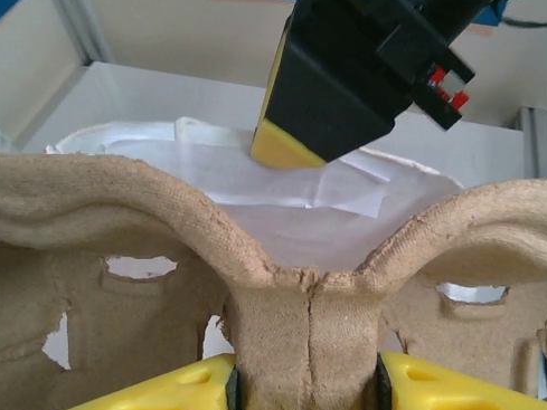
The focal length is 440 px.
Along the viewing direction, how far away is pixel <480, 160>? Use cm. about 59.5 cm
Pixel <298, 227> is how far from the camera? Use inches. about 9.2 in
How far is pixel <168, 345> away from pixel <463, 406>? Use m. about 0.072 m
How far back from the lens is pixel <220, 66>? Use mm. about 758 mm
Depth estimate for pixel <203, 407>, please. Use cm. about 6.9 cm
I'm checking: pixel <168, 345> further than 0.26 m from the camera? nope
